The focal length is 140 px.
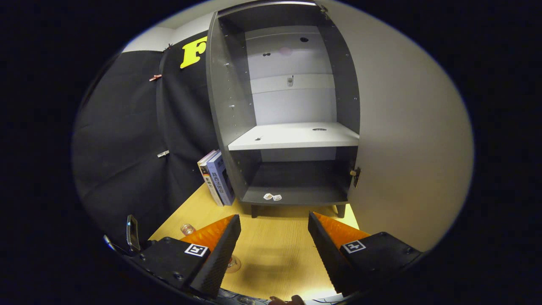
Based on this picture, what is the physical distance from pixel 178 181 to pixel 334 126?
1.095m

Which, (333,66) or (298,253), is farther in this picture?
(333,66)

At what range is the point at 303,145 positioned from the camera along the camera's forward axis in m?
0.265

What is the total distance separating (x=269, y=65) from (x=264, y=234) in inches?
26.61

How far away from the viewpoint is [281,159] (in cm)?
57.3

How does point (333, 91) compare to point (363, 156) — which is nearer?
point (363, 156)

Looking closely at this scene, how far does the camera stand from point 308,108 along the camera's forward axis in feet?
1.508

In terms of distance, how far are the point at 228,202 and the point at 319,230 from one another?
46.1 centimetres

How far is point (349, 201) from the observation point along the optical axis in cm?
29.7

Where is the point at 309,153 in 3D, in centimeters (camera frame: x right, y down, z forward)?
(15.0, -1.2, 53.7)

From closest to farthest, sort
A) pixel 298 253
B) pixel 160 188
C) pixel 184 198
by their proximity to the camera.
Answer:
pixel 298 253 < pixel 160 188 < pixel 184 198

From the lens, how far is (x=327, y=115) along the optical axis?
0.456m

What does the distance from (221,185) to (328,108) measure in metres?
0.500

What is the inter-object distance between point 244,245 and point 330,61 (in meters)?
0.783

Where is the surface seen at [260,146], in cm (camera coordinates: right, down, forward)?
(-2.6, -2.2, 28.9)

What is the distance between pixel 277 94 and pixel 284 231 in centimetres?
53.4

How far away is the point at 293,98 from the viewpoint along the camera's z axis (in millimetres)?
455

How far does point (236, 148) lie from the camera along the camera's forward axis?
30.7 cm

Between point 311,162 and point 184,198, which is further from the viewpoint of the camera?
point 184,198

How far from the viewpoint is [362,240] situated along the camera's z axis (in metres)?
0.063

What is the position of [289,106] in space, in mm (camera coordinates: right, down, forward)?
(63, -207, 469)

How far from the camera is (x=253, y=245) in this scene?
325 millimetres

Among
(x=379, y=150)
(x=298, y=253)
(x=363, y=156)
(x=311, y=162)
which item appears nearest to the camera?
(x=379, y=150)
